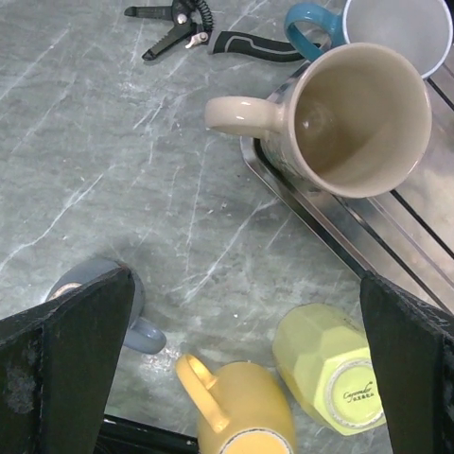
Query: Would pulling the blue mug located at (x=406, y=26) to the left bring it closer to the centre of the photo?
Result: yes
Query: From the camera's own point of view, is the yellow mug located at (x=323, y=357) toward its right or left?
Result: right
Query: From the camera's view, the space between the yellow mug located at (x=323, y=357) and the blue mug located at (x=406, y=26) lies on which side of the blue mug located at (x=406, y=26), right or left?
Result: left
